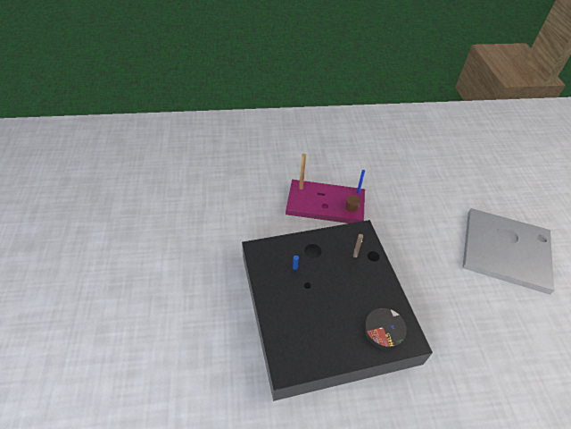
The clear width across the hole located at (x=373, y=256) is 14 mm.
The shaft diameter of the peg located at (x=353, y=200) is 17 mm.
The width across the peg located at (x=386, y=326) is 40 mm.
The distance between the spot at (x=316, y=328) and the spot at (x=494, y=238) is 270 mm.
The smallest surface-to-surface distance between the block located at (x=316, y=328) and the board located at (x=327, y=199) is 16 mm.
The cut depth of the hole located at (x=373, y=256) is 17 mm.
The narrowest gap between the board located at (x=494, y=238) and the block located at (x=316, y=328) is 98 mm.
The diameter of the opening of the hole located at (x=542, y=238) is 12 mm.
